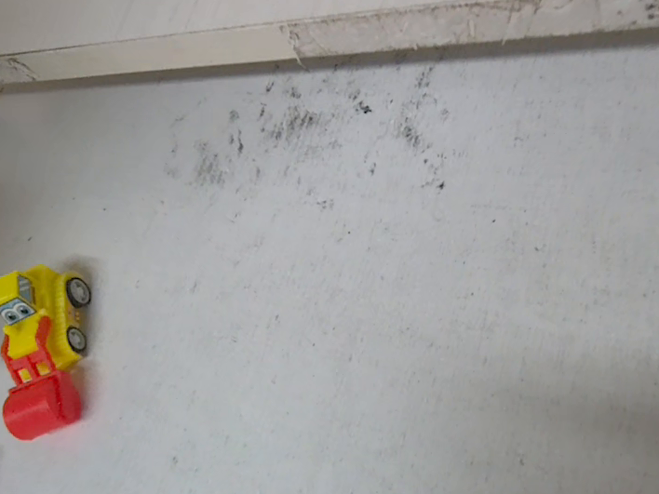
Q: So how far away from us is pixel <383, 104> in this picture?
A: 27.7cm
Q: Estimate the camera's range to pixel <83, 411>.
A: 27.9cm
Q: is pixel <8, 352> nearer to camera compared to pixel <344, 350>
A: no
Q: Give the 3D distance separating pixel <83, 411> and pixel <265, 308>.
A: 9.5cm
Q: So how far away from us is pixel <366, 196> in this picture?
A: 25.9cm
